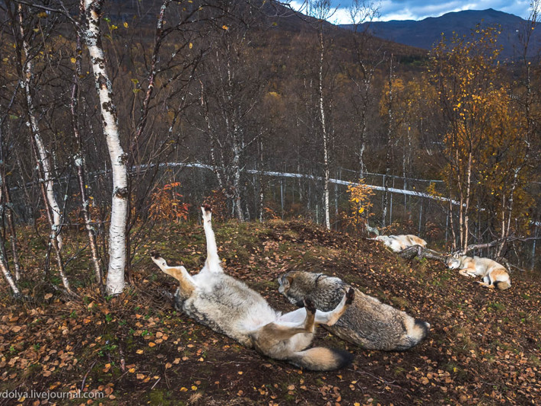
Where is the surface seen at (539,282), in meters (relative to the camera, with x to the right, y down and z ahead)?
(11.98, 3.52, 13.68)

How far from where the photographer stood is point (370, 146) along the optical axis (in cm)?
4199

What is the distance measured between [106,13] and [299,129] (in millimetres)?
28288

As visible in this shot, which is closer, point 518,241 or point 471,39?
point 471,39

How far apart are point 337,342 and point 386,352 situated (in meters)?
0.81

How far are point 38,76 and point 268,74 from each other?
15556 millimetres

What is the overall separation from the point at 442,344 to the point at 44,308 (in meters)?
6.46

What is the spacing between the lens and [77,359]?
3.62m

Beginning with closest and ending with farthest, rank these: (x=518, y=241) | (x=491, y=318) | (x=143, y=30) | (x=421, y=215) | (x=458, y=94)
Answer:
(x=143, y=30) → (x=491, y=318) → (x=458, y=94) → (x=518, y=241) → (x=421, y=215)

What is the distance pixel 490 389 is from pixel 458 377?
52 cm

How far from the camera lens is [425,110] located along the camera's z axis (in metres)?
18.8

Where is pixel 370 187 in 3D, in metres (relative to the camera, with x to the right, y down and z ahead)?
(7.32, -1.18, 22.54)

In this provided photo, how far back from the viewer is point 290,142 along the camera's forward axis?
110ft

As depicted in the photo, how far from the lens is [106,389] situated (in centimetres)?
328

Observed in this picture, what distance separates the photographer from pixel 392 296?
676 cm

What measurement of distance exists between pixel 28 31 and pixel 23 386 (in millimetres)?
4520

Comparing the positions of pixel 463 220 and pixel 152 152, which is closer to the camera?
pixel 152 152

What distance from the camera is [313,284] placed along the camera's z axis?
18.4 feet

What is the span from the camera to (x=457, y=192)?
17683mm

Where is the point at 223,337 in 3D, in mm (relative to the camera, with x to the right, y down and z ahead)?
(-677, 1929, 4388)

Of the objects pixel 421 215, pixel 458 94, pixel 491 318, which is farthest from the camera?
pixel 421 215

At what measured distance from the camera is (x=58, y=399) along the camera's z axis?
3162 mm

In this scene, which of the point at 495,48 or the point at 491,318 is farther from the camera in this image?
the point at 495,48
